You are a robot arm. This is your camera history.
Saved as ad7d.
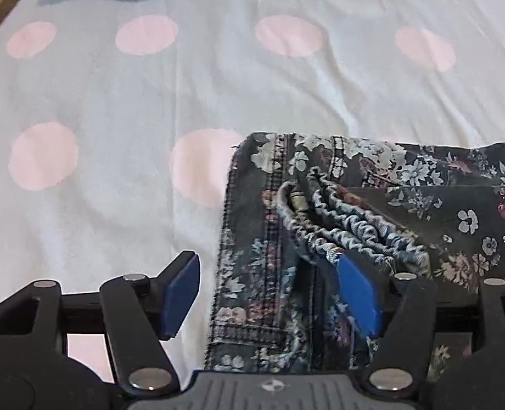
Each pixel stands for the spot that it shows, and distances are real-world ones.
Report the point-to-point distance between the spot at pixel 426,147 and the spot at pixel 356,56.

About 136 mm

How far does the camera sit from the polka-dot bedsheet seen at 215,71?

About 370 mm

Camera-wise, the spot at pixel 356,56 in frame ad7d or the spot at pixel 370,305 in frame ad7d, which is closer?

The spot at pixel 370,305 in frame ad7d

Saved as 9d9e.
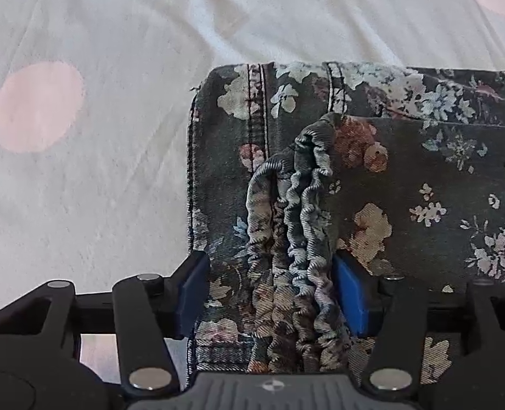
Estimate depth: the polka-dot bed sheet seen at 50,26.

About 265 mm

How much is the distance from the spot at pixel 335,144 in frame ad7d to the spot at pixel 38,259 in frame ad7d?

About 238 mm

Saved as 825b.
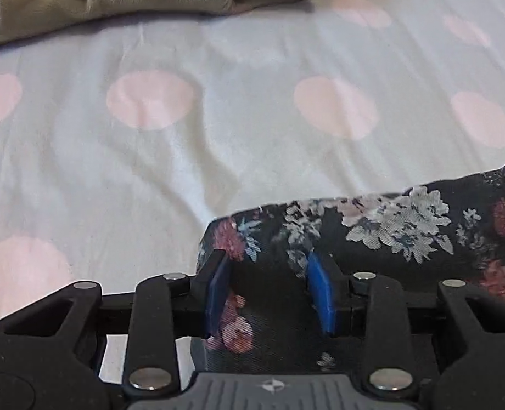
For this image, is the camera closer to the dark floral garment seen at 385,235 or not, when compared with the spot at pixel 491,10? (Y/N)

Y

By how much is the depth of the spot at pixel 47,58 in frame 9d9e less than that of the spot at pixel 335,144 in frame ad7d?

47 mm

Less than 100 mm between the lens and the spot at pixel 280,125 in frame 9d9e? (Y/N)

N

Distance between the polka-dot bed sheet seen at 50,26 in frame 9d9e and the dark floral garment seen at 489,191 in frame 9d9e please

About 310 mm

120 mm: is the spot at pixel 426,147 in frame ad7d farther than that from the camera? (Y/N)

Y

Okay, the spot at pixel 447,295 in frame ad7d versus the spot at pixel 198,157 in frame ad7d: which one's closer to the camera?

The spot at pixel 447,295 in frame ad7d

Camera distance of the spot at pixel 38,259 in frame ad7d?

About 274 mm

